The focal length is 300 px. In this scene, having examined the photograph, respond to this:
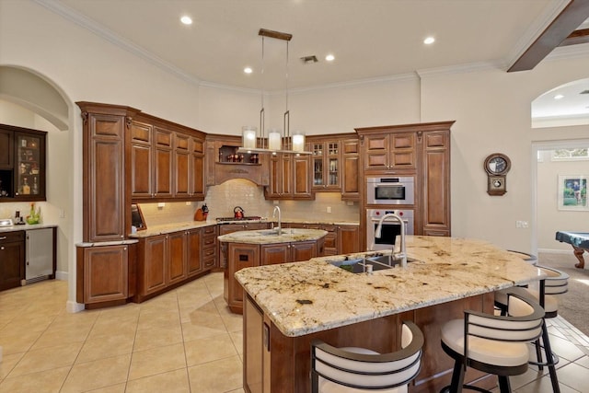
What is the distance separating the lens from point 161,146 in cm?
469

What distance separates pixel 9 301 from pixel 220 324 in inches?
127

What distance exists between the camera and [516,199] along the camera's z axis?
473 centimetres

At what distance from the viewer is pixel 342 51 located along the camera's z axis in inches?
180

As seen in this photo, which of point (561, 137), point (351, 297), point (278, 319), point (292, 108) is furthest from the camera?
point (292, 108)

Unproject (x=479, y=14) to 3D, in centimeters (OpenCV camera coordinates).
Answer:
(223, -221, 360)

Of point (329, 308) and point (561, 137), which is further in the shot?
point (561, 137)

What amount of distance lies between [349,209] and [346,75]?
2553 millimetres

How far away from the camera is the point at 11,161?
4918 mm

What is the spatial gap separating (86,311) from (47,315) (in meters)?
0.44

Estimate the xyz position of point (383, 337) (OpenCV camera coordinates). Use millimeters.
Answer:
(581, 921, 1942)

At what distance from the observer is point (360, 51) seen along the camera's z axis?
457 cm

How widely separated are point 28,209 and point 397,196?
643cm

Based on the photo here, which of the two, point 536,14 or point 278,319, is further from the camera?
point 536,14

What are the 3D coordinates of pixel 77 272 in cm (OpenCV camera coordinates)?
(-275, 97, 377)

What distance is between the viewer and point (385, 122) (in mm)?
5645

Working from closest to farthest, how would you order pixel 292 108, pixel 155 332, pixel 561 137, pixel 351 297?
pixel 351 297 → pixel 155 332 → pixel 561 137 → pixel 292 108

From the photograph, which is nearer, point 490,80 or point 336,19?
point 336,19

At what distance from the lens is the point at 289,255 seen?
12.1 ft

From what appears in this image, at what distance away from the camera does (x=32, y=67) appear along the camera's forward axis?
332 centimetres

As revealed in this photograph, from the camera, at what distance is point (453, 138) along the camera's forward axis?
501 centimetres

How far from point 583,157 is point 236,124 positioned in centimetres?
842

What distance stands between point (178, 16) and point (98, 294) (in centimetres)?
366
